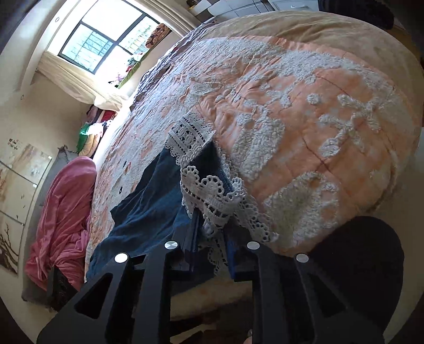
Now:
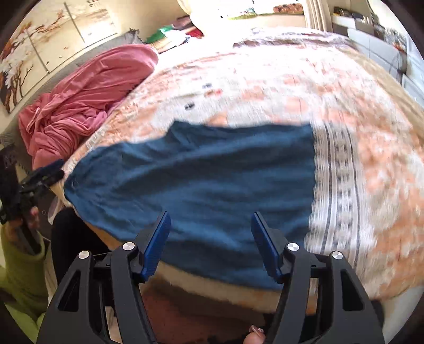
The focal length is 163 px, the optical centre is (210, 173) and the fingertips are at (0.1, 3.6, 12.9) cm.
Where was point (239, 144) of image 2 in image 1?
[141, 199]
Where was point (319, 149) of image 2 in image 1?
[174, 153]
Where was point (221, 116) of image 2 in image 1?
[135, 184]
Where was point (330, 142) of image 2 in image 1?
[177, 141]
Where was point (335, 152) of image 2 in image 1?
[184, 143]
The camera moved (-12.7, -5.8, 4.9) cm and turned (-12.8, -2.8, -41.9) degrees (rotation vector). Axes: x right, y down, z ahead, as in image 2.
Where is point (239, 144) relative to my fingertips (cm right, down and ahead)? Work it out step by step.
In image 1: (141, 199)
Lens distortion: too large to triangulate
Depth ≈ 21.2 cm
Right of the camera ≈ 3.9 cm
Down from the camera ≈ -3.9 cm
Offset = (right, down, depth) - fingertips = (3.9, -3.9, 21.2) - (0.1, 3.6, 12.9) = (3.8, -7.5, 8.3) cm
Would the fingertips close on that exact spot? no
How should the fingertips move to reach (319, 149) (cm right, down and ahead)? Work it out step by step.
In image 1: (174, 153)
Lens distortion: too large to triangulate
Depth ≈ 16.3 cm
Right of the camera ≈ 13.1 cm
Down from the camera ≈ -2.9 cm
Offset = (right, down, depth) - fingertips = (13.1, -2.9, 16.3) - (0.1, 3.6, 12.9) = (13.0, -6.5, 3.4) cm
Would the fingertips close on that exact spot? no
